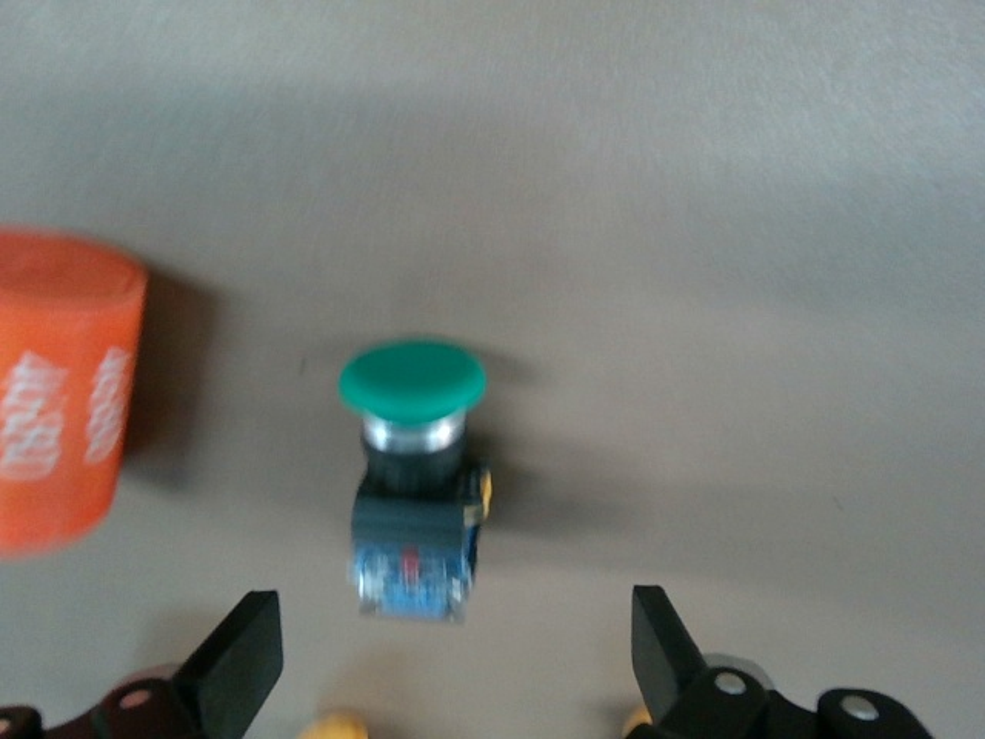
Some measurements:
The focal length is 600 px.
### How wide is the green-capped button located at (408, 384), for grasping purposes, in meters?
0.039

